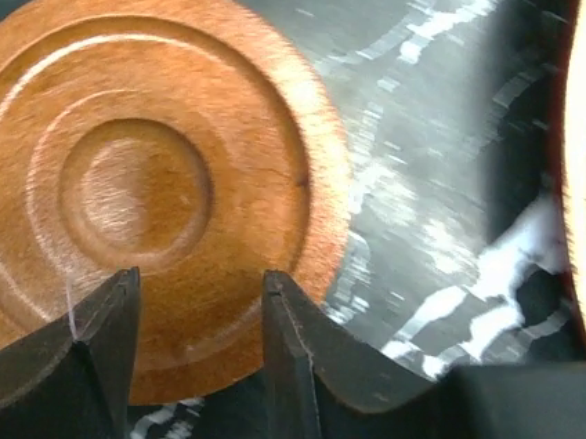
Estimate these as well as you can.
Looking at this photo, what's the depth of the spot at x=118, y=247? I'd estimate 15.3 centimeters.
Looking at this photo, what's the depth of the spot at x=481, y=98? I'd estimate 16.6 centimeters.
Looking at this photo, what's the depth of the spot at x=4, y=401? I'd estimate 6.4 centimeters.
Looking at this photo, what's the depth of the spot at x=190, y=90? I'd estimate 14.8 centimeters.
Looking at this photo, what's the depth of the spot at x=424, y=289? I'd estimate 17.1 centimeters.
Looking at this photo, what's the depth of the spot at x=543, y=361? I'd estimate 17.6 centimeters.
